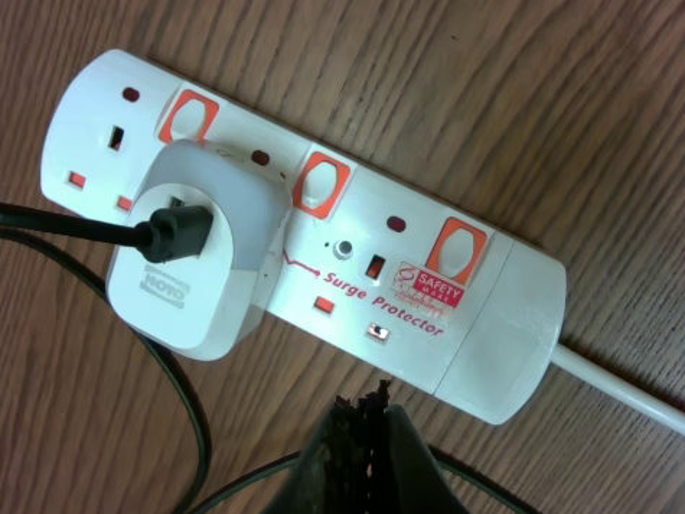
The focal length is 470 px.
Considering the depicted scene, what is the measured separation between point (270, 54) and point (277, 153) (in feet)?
0.149

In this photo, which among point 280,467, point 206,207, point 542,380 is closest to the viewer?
point 206,207

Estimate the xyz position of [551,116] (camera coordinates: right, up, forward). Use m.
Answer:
(0.078, 0.052, 0.167)

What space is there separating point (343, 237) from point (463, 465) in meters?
0.118

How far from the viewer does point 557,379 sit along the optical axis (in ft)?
0.609

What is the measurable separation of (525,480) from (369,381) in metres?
0.080

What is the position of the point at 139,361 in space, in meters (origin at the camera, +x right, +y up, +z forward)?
(-0.095, -0.049, 0.227)

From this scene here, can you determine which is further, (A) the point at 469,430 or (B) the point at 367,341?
(A) the point at 469,430

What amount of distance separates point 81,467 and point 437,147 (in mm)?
237

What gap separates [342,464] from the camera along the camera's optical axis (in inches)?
2.64

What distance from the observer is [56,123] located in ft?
0.596

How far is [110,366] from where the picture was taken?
0.759 feet

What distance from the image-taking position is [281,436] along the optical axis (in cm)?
21.9

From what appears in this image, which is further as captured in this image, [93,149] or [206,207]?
[93,149]

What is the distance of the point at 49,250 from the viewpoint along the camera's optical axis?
22.3 centimetres

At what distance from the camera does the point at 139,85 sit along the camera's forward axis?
6.91 inches

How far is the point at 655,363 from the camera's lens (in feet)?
0.578

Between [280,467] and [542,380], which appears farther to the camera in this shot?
[280,467]

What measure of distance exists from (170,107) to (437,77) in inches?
3.89

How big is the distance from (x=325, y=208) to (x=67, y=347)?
0.155 m

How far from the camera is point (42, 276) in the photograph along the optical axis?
22.9 centimetres

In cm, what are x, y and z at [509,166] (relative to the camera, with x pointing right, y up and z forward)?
(6.4, 3.4, 17.4)

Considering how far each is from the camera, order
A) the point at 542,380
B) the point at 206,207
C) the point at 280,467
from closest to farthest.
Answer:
1. the point at 206,207
2. the point at 542,380
3. the point at 280,467
